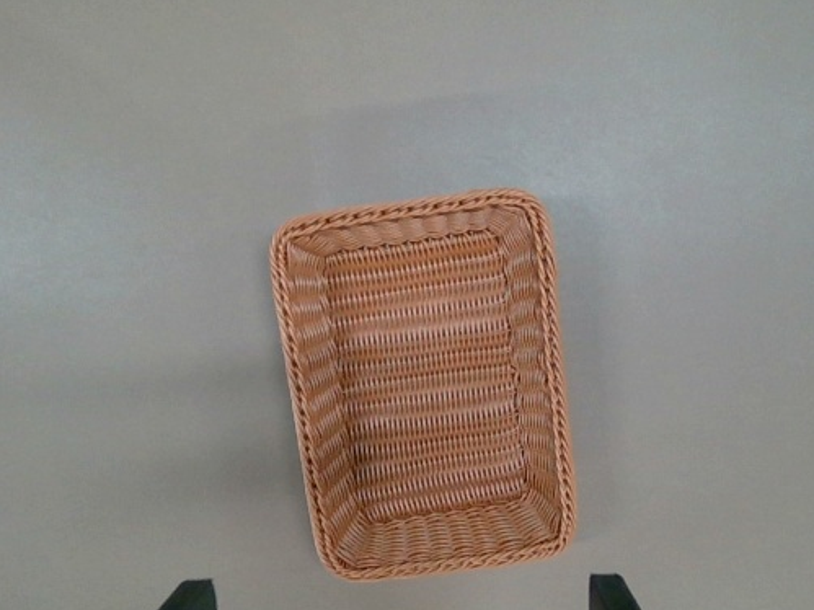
Q1. Give me the width of the basket, please.
a: 24.1 cm
b: 16.2 cm
A1. a

Q2. Estimate the distance from the camera to the basket.
a: 33.2 cm
b: 60.3 cm
A2. b

